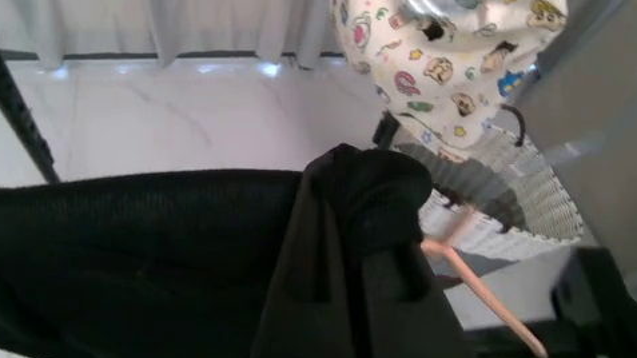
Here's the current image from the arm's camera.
point (286, 30) distance from lens ... 168 cm
point (524, 223) camera distance ... 120 cm
depth at point (242, 15) ... 164 cm
